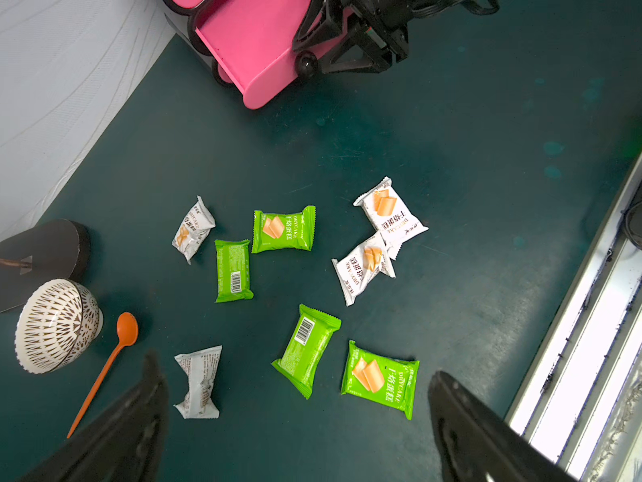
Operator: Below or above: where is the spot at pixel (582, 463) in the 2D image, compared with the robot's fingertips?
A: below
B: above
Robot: A
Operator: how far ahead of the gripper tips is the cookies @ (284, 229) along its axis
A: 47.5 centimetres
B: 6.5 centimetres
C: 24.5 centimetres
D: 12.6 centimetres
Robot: C
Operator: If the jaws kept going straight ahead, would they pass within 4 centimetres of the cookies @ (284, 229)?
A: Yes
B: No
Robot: B
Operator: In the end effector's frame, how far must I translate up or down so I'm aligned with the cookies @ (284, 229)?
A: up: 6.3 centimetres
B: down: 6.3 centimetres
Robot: B
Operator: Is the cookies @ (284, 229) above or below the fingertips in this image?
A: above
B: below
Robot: A
